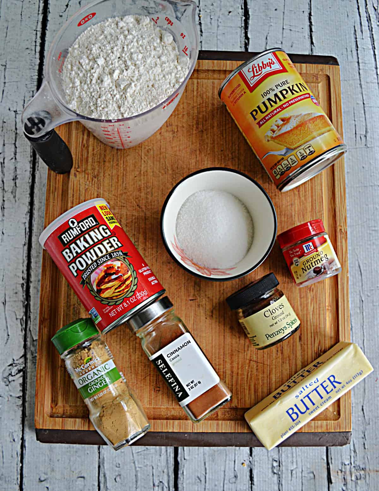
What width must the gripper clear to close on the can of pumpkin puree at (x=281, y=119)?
roughly 7.1 centimetres
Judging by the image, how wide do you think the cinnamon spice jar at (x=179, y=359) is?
roughly 4.1 centimetres
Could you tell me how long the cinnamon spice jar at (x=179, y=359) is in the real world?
roughly 11.0 centimetres
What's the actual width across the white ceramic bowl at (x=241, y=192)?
roughly 10.3 centimetres
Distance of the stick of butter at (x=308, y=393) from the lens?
roughly 55.2 centimetres
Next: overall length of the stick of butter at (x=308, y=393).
roughly 12.1 centimetres
